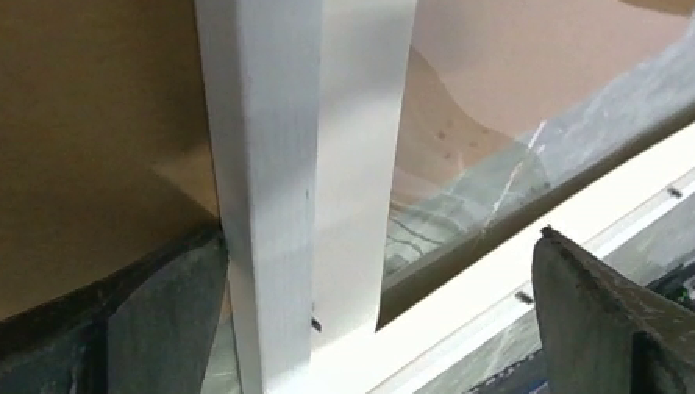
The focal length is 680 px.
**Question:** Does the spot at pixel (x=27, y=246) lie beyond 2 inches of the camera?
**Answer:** yep

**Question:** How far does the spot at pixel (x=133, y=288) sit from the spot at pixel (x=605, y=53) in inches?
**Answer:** Just about 6.7 inches.

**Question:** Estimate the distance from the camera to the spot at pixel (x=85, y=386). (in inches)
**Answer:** Somewhere near 3.5 inches.

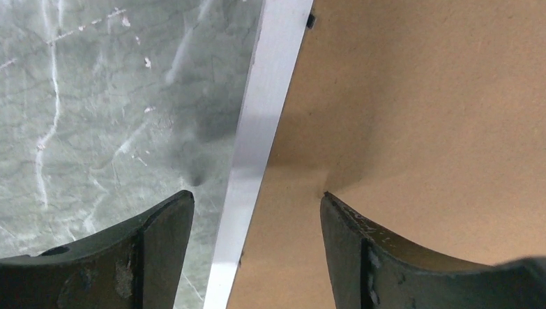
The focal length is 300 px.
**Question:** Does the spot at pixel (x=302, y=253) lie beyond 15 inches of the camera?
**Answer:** nope

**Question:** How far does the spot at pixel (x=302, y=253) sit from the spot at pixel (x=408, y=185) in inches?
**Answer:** Just about 2.9 inches.

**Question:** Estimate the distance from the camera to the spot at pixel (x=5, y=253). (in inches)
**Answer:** Somewhere near 6.9 inches.

